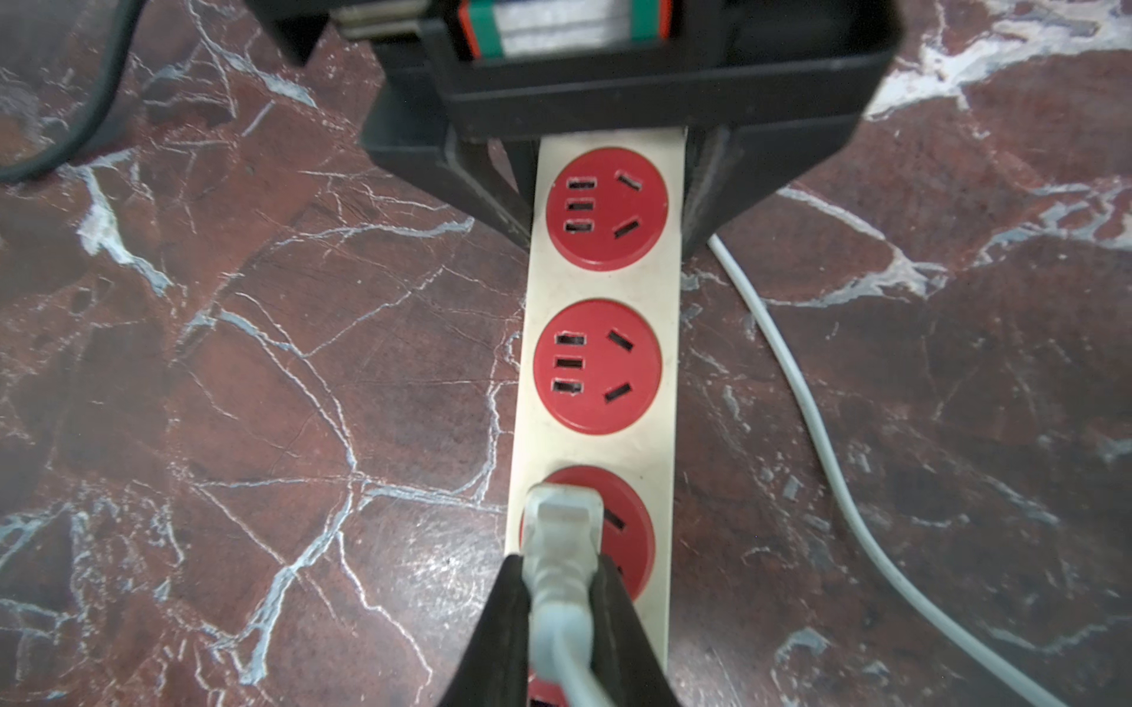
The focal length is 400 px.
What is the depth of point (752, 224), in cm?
14.6
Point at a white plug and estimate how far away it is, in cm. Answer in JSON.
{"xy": [560, 605], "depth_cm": 7.1}
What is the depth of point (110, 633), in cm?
16.2
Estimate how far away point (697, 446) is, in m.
0.138
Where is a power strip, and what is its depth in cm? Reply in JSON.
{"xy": [634, 452], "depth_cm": 10.9}
